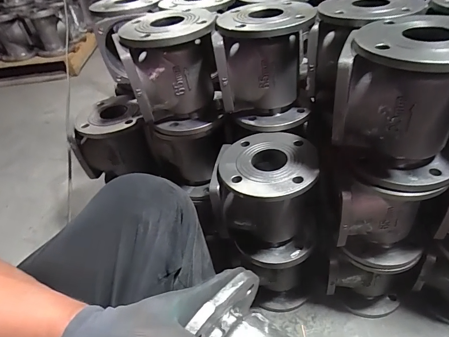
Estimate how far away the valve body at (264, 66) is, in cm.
59.1
